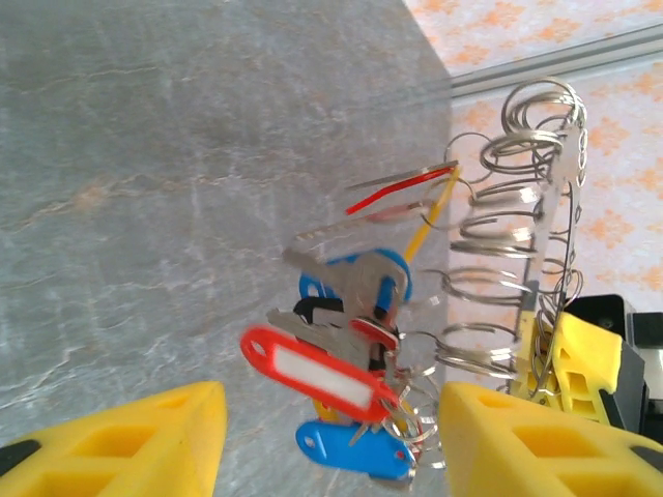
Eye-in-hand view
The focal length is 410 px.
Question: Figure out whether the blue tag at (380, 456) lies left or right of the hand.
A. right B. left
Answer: A

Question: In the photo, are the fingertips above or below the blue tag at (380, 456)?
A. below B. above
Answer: B

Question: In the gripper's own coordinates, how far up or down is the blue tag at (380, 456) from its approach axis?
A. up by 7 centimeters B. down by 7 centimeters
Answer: B

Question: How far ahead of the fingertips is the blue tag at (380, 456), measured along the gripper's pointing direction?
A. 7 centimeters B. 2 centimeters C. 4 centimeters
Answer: C

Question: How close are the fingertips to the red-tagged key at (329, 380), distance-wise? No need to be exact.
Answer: 3 centimeters

